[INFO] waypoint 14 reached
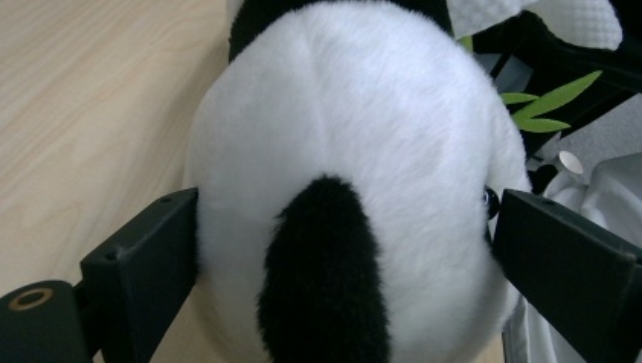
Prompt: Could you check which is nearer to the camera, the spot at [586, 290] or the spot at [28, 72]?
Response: It looks like the spot at [586, 290] is nearer.

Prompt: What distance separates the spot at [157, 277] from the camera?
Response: About 0.069 m.

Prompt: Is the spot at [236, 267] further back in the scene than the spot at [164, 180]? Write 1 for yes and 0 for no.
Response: 0

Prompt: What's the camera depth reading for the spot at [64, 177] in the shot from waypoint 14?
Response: That's 0.165 m.

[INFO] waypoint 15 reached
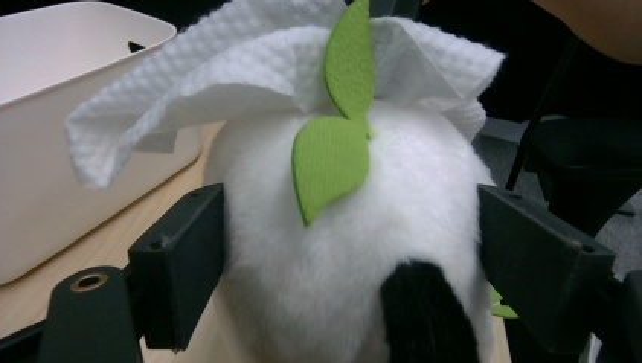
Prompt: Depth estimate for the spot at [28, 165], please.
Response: The spot at [28, 165] sits about 0.246 m away.

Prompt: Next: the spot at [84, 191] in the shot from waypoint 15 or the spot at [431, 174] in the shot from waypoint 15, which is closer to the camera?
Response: I'd say the spot at [431, 174] in the shot from waypoint 15.

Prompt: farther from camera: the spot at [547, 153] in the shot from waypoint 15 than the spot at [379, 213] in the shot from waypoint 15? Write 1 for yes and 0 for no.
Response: 1

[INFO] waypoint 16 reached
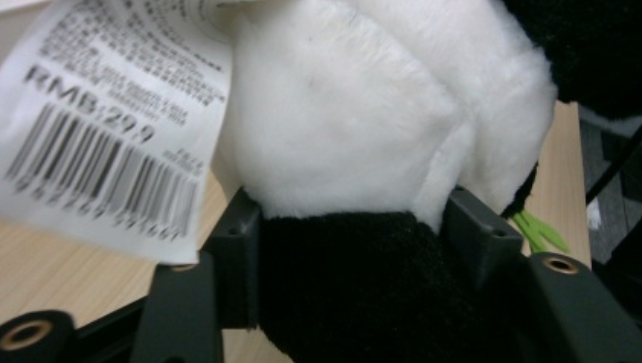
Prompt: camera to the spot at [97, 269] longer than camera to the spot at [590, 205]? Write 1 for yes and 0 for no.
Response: 0

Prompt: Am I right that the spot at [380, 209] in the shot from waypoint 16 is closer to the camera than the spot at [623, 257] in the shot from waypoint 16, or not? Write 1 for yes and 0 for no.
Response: 1

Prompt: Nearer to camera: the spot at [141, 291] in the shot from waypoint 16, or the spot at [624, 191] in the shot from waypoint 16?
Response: The spot at [141, 291] in the shot from waypoint 16, by the look of it.

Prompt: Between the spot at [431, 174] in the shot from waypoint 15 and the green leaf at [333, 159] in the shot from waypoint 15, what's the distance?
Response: ~0.026 m

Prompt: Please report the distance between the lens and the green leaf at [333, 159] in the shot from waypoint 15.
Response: It's roughly 0.077 m from the lens.

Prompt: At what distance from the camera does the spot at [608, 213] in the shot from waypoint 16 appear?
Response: Roughly 1.083 m.

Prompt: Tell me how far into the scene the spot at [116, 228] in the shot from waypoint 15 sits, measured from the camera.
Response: Maybe 0.328 m.

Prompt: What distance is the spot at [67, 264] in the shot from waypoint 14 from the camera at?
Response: About 0.146 m from the camera.

